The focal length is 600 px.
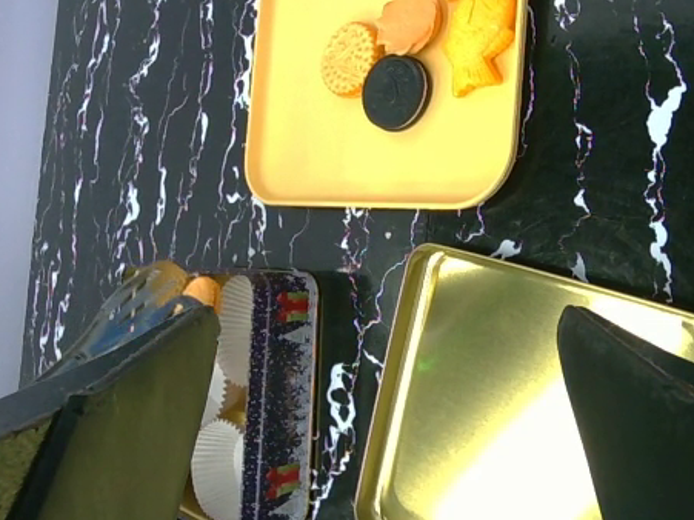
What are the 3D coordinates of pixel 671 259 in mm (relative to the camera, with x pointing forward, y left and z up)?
(258, -145, 0)

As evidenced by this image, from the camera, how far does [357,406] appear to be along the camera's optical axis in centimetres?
38.5

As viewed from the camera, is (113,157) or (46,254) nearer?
(113,157)

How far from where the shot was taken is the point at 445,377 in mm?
337

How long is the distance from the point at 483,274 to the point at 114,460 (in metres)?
0.250

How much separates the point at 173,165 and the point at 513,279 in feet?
1.157

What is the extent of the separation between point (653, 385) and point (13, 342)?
88.0 centimetres

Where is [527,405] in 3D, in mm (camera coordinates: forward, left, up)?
(303, -92, -74)

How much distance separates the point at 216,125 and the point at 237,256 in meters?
0.115

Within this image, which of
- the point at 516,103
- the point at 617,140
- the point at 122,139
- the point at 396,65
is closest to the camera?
the point at 617,140

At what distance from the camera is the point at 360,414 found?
383mm

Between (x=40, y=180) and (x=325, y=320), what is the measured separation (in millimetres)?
524

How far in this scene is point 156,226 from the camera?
0.563 metres

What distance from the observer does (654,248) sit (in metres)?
0.263

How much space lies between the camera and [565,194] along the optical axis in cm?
29.4

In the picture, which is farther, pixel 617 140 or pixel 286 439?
pixel 286 439

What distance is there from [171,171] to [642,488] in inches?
20.11

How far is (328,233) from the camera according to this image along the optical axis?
0.409 meters

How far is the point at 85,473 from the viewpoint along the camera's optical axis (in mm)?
90

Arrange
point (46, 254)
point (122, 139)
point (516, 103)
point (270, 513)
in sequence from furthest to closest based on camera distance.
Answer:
1. point (46, 254)
2. point (122, 139)
3. point (270, 513)
4. point (516, 103)

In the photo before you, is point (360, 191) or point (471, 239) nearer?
point (471, 239)

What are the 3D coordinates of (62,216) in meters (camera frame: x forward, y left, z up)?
(0.707, 0.323, 0.050)

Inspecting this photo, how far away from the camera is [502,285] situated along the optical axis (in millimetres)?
314
